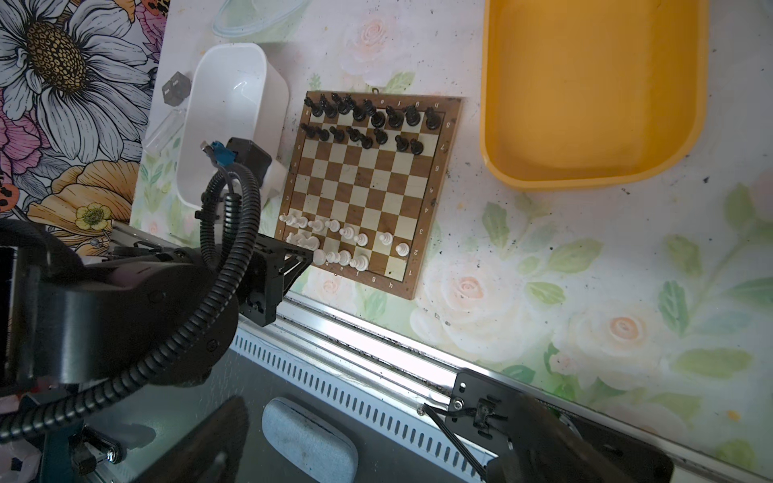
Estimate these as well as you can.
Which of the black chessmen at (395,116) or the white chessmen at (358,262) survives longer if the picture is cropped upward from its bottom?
the black chessmen
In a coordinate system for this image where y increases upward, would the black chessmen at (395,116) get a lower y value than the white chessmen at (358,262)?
no
